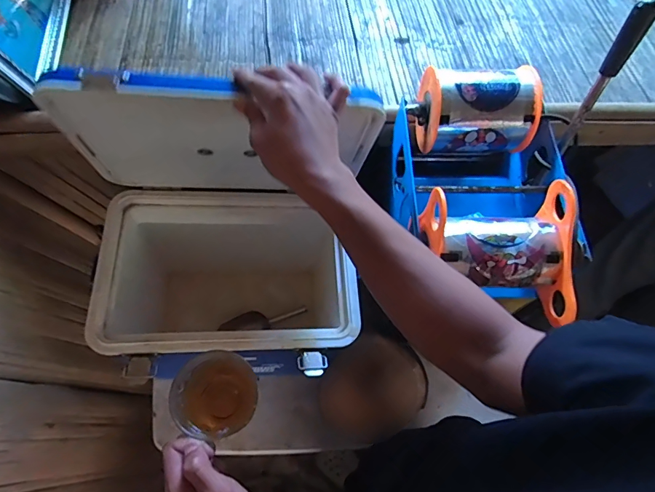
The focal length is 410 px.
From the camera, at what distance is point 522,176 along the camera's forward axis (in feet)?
2.142

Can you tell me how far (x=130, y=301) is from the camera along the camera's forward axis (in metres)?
0.829

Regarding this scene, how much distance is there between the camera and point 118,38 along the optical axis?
710mm

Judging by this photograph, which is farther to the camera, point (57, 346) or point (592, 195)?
point (592, 195)

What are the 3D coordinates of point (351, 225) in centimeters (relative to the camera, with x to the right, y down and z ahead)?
(2.2, -1.8, 37.5)

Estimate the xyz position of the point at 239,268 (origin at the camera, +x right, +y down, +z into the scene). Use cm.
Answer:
(-18.9, 4.9, 88.6)

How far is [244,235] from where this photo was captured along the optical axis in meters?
0.891

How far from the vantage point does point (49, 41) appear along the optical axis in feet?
2.129

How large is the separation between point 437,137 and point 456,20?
0.374m

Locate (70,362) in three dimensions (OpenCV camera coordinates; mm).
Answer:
(-472, 213, 756)

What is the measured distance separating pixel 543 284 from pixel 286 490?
0.974 m

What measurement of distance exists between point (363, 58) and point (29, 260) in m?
0.684

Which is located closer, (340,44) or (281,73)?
(281,73)

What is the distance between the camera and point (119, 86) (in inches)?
15.96

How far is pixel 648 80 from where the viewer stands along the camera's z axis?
75.5 centimetres

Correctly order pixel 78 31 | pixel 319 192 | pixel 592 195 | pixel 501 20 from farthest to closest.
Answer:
pixel 592 195
pixel 501 20
pixel 78 31
pixel 319 192

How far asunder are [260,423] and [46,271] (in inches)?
19.11

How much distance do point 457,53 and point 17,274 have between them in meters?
0.858

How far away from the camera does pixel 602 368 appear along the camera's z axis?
0.278 metres

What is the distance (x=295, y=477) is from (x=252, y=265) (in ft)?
2.234

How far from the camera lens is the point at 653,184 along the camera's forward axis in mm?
1204

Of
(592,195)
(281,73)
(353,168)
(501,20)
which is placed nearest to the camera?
(281,73)

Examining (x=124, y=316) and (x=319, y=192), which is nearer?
(x=319, y=192)
